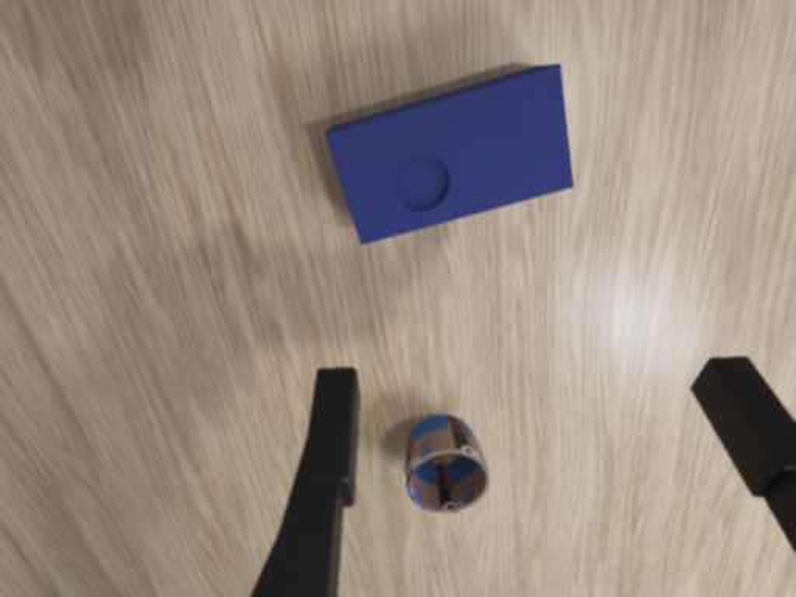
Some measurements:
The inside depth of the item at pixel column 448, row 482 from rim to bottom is 4 cm.
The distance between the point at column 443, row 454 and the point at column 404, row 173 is 20 cm.
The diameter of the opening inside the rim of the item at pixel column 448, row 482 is 5 cm.
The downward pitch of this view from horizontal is 65 deg.
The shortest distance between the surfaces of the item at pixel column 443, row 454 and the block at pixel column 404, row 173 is 13 cm.
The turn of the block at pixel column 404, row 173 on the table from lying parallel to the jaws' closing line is 13 deg.
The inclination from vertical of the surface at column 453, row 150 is 90 deg.
